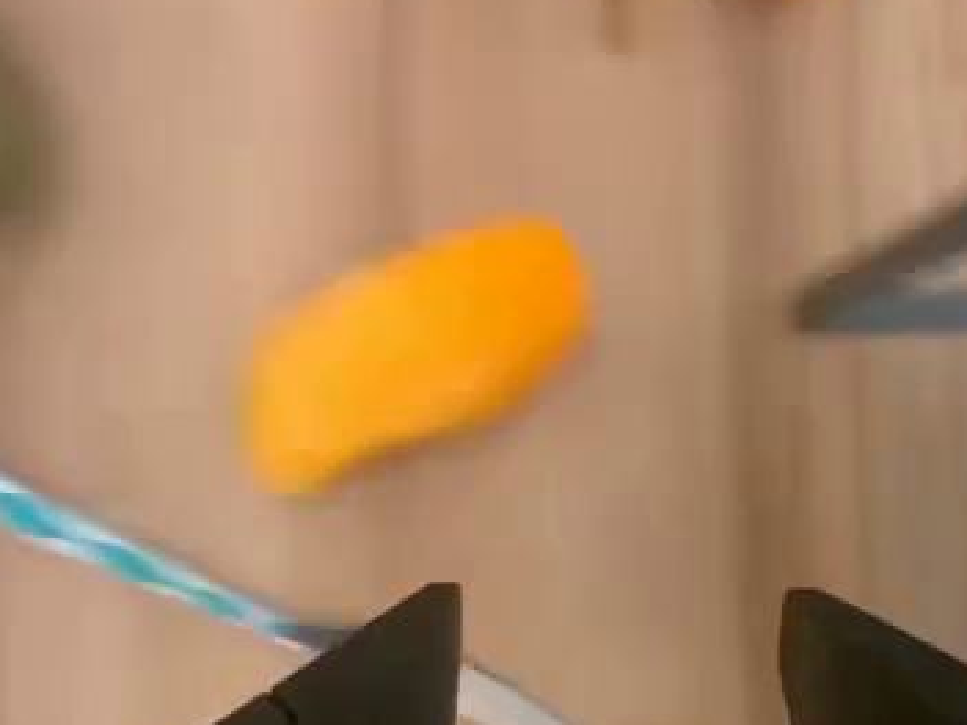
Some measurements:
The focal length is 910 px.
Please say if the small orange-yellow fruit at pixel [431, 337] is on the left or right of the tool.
Left.
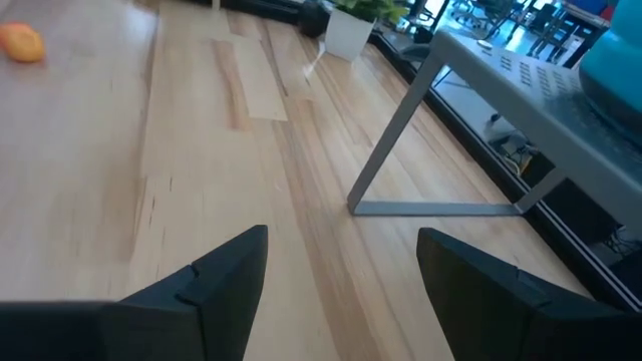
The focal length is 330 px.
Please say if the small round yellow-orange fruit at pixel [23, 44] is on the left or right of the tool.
Left.
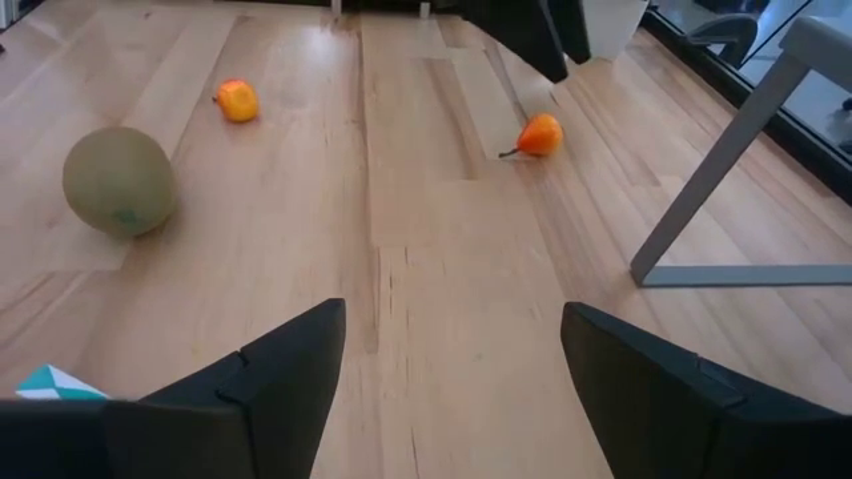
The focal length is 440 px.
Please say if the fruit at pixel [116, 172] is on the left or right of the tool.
Left.
